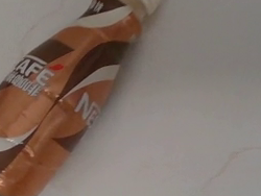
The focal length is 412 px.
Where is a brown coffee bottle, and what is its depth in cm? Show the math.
Location: (53, 110)
Edge pixels: (30, 51), (101, 109)
Apparent size = √((101 - 30)² + (109 - 51)²) = 92 px
Real size ≈ 5.3 cm
Depth = focal length · real size / apparent size = 412 · 5.3 / 92 = 23.7 cm
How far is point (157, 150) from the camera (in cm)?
26.7
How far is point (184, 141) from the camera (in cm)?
26.5
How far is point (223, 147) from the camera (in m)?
0.260
